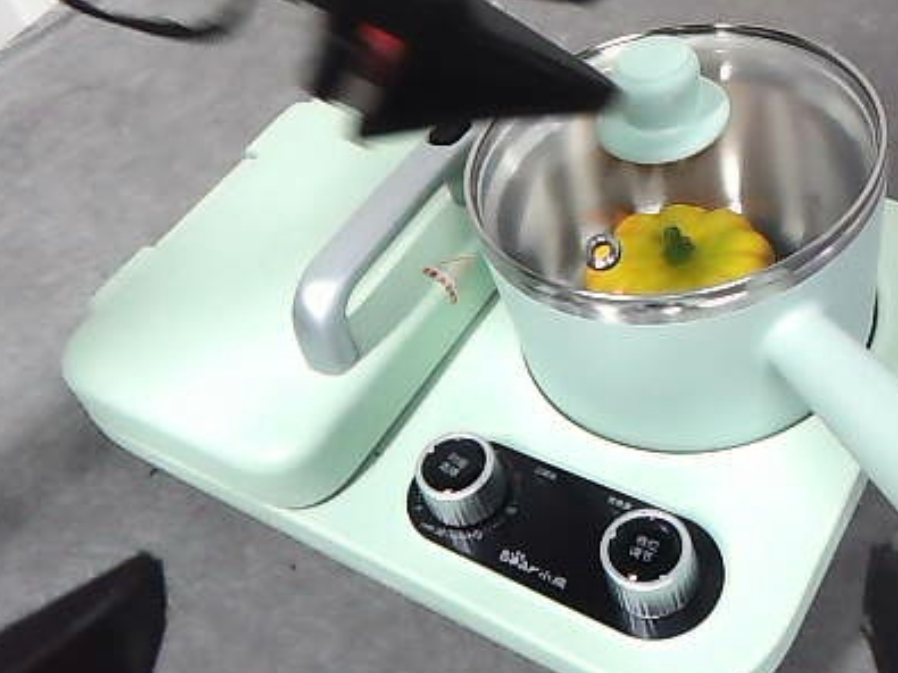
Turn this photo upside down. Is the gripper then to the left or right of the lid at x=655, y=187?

Right

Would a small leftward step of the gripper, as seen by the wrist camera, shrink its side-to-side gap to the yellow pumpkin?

No

